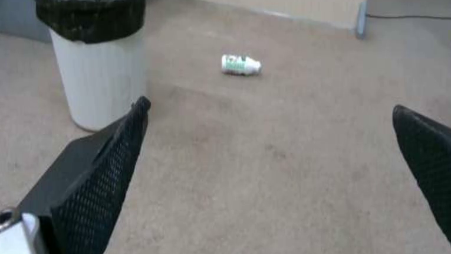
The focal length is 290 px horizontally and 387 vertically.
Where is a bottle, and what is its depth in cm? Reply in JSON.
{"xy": [235, 64], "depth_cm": 99.8}
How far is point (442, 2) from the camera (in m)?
2.333
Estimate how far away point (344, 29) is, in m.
1.528
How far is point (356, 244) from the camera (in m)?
0.531
